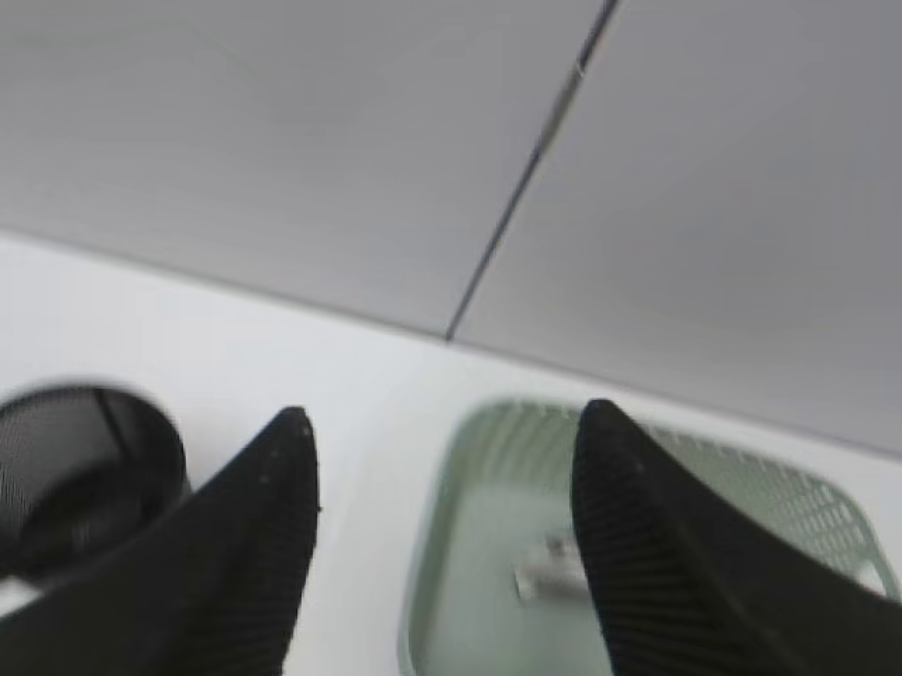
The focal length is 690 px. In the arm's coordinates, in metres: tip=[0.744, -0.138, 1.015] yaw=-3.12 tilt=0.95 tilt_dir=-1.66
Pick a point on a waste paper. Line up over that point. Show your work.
Waste paper: pixel (553, 571)
Going straight down, the gripper lands at: (362, 613)
Offset right in the image ≈ 0.090 m
Offset up in the image ≈ 0.018 m
Image right, in the arm's axes = (cos(yaw), sin(yaw)) = (cos(-3.12), sin(-3.12)) = (-1.000, -0.022)
Image up, in the arm's axes = (-sin(yaw), cos(yaw)) = (0.022, -1.000)
Move = offset right * image right + offset up * image up = 0.090 * (-1.000, -0.022) + 0.018 * (0.022, -1.000) = (-0.090, -0.020) m
Goal = tip + move = (0.744, -0.138) + (-0.090, -0.020) = (0.654, -0.158) m
Distance to move = sqrt((-0.090)^2 + (-0.020)^2) = 0.092 m
Lined up before moving (within 0.02 m)? 0.092 >= 0.02, so no
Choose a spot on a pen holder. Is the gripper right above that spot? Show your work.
Pen holder: pixel (85, 472)
Going straight down, the gripper lands at: (362, 613)
Offset right in the image ≈ -0.125 m
Offset up in the image ≈ 0.056 m
Image right, in the arm's axes = (cos(yaw), sin(yaw)) = (cos(-3.12), sin(-3.12)) = (-1.000, -0.022)
Image up, in the arm's axes = (-sin(yaw), cos(yaw)) = (0.022, -1.000)
Move = offset right * image right + offset up * image up = -0.125 * (-1.000, -0.022) + 0.056 * (0.022, -1.000) = (0.126, -0.053) m
Goal = tip + move = (0.744, -0.138) + (0.126, -0.053) = (0.870, -0.191) m
Distance to move = sqrt(0.126^2 + (-0.053)^2) = 0.137 m
Lined up (within 0.02 m)? 0.137 >= 0.02, so no
